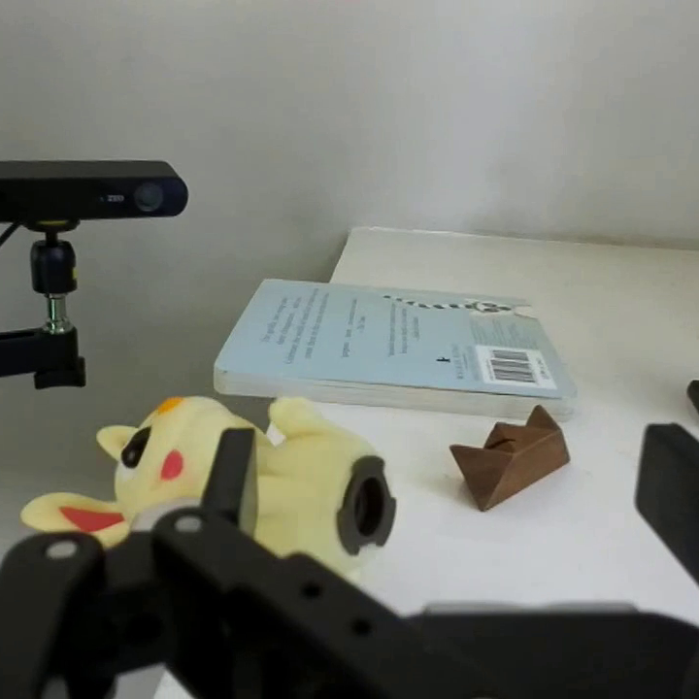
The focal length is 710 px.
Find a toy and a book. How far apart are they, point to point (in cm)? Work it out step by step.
Toy: pixel (522, 454), depth ≈ 28.8 cm
Book: pixel (333, 343), depth ≈ 41.3 cm
Offset across the image ≈ 8.8 cm
Depth offset = 41.3 - 28.8 = 12.5 cm
Distance = √(offset across the image² + depth offset²) = √(8.8² + 12.5²) = 15.3 cm
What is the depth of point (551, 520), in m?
0.285
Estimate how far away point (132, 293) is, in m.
0.844
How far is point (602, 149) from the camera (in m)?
0.762
